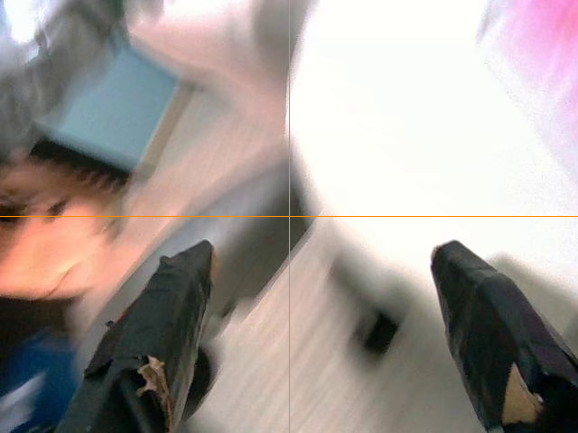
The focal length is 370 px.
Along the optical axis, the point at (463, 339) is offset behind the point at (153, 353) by 2.1 cm.
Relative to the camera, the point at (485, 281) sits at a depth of 7.9 cm.
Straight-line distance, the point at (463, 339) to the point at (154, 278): 7.3 cm.
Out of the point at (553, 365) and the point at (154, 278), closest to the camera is the point at (553, 365).
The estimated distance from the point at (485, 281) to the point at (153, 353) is 6.9 cm.
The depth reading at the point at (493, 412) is 7.2 cm.
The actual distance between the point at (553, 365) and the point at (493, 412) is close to 1.9 cm.
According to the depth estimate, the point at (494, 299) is 7.4 cm from the camera.
